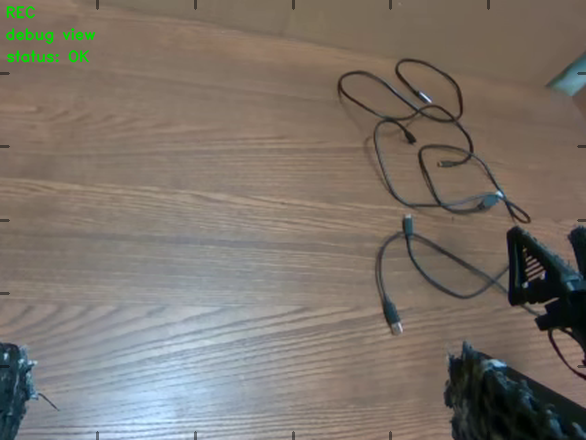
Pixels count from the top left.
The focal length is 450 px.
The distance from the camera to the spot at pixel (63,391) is 42.2 centimetres.
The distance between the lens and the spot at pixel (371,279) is 63.3 centimetres.
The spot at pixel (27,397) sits 9.4 centimetres from the camera.
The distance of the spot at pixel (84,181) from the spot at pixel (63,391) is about 25.4 centimetres.
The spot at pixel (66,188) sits 52.8 centimetres from the camera.
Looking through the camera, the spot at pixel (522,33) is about 95.1 centimetres away.
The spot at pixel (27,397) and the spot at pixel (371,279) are 56.6 centimetres apart.
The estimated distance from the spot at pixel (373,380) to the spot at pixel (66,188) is 44.6 centimetres.
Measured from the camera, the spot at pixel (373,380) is 55.6 centimetres away.
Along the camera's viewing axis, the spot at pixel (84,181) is 54.3 centimetres out.
